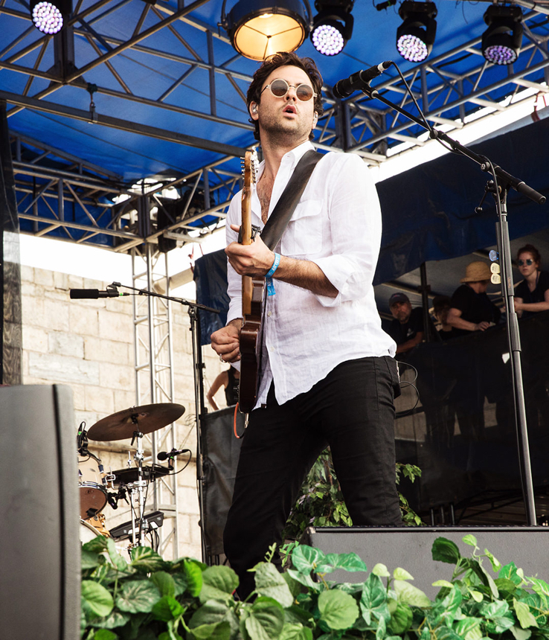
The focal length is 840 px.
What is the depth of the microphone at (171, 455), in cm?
725.0
